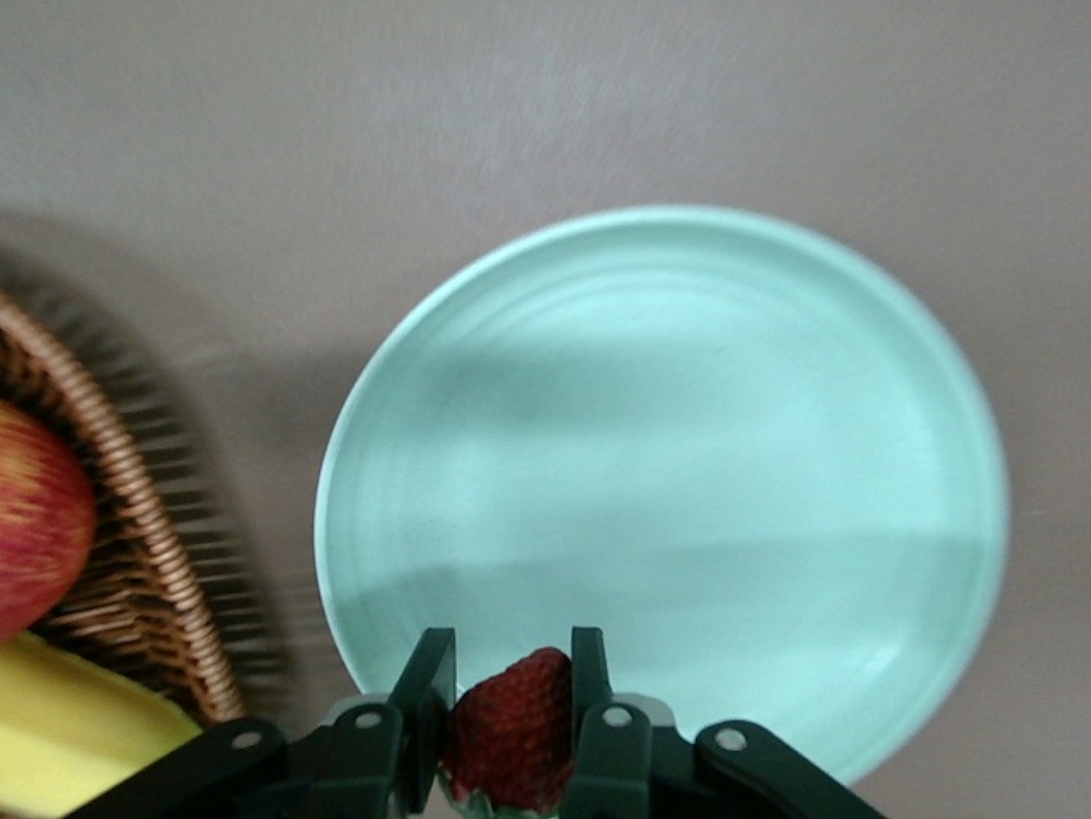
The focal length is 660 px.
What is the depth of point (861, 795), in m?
0.241
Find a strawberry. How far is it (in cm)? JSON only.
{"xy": [508, 729], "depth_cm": 13.0}
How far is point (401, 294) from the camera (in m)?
0.199
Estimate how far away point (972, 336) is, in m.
0.200
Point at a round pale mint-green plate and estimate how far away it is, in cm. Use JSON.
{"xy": [679, 430], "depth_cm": 20.4}
